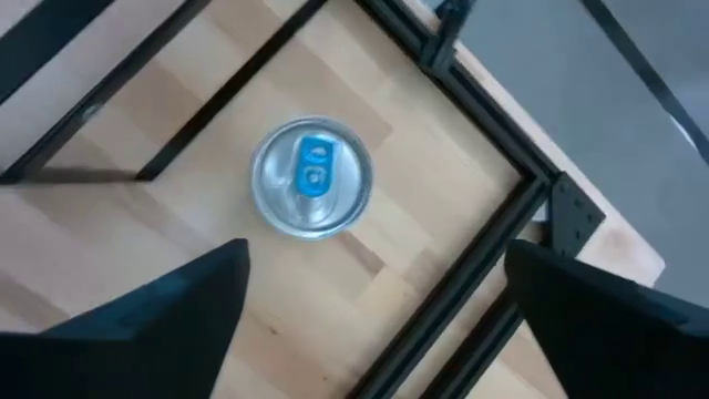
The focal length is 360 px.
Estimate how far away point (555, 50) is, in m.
1.282
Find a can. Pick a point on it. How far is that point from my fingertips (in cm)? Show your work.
Where the fingertips would meet: pixel (388, 259), depth ≈ 10.9 cm
Can: pixel (311, 162), depth ≈ 15.2 cm
Ahead = object depth − fingertip depth = 15.2 − 10.9 = 4.3 cm
Right of the fingertips ≈ -2.8 cm
Down from the fingertips ≈ -3.3 cm
Distance = √(ahead² + right² + down²) = √(4.3² + (-2.8)² + (-3.3)²) = 6.1 cm
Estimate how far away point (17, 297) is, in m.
0.247
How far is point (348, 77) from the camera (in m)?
0.293
